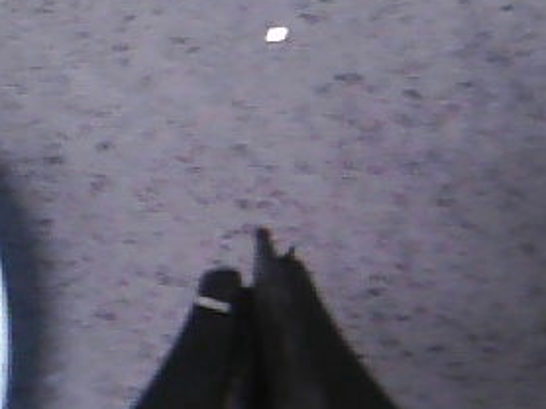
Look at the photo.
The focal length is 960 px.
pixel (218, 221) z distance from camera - 28.6 centimeters.
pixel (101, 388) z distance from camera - 28.5 centimeters.
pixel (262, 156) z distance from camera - 28.7 centimeters.
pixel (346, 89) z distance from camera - 28.6 centimeters.
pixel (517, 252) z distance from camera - 26.8 centimeters.
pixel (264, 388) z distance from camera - 9.5 centimeters.
